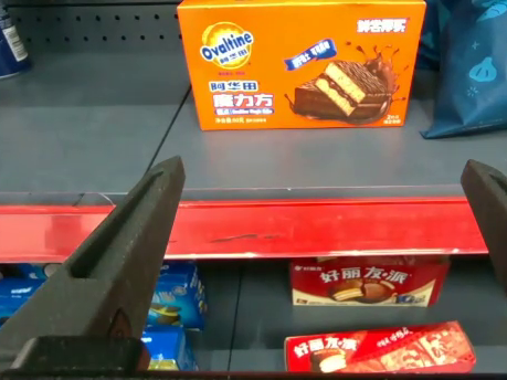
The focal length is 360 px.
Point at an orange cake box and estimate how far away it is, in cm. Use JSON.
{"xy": [299, 55], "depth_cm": 27.6}
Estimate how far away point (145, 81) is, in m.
0.40
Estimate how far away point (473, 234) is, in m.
0.25
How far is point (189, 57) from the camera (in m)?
0.28
